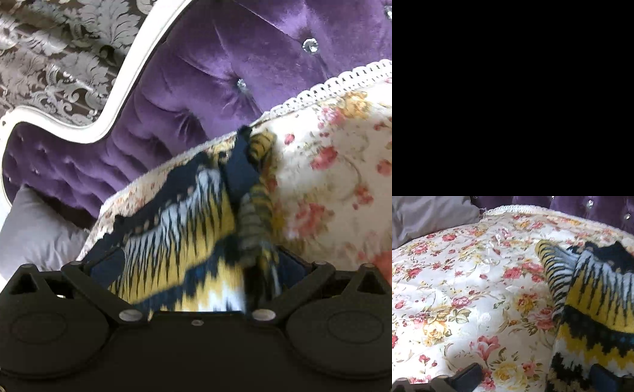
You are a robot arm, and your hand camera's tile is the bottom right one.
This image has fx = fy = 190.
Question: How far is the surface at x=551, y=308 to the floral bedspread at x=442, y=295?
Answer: Close to 12 cm.

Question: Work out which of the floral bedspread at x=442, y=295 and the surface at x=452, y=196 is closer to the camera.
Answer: The floral bedspread at x=442, y=295, by the look of it.

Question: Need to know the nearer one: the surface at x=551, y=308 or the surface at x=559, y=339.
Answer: The surface at x=559, y=339, by the look of it.

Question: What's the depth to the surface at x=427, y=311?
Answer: Roughly 19 cm.

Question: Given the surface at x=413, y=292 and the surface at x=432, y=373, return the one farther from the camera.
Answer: That would be the surface at x=413, y=292.

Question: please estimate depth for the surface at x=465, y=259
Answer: About 25 cm from the camera.

